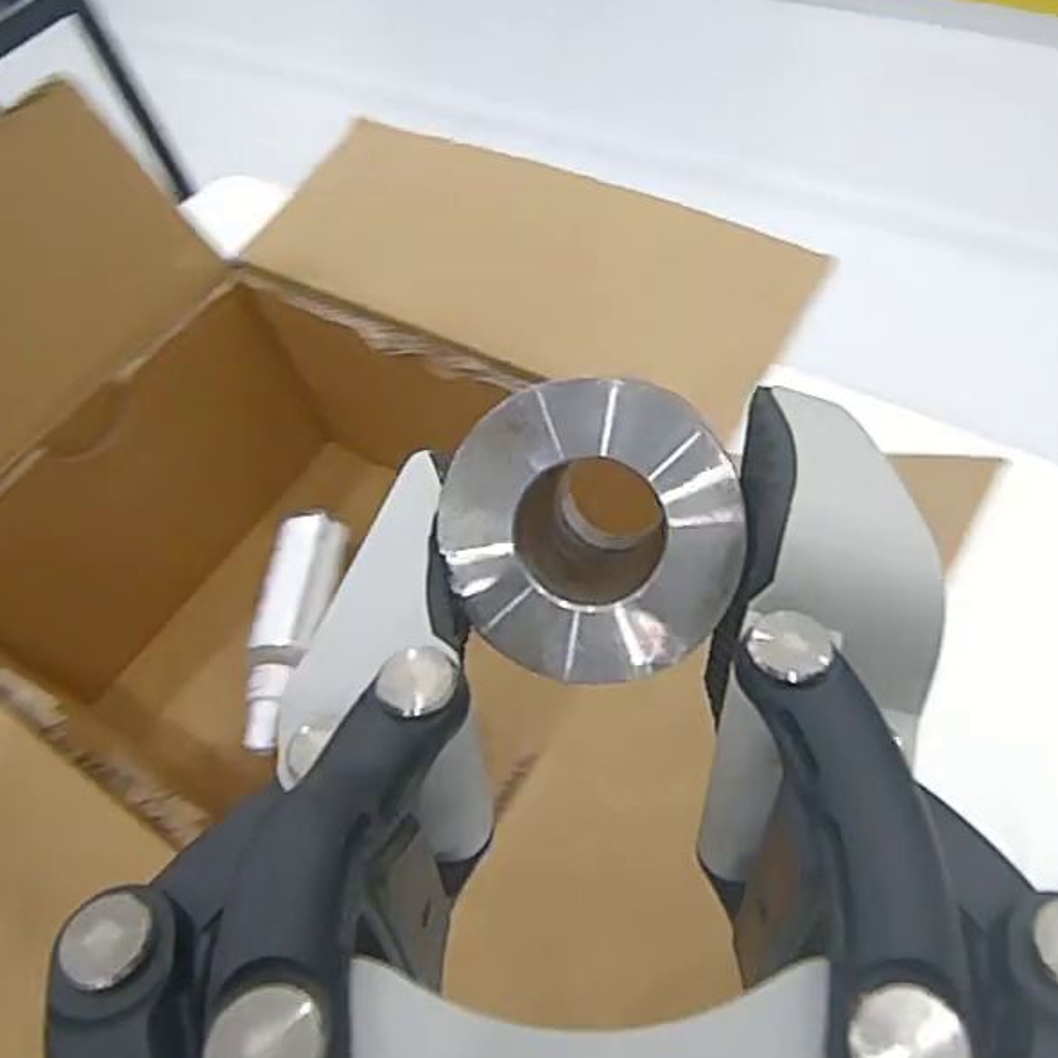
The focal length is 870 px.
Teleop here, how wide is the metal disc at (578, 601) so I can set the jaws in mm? Approximately 37mm.
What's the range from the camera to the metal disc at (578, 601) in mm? Approximately 100mm.
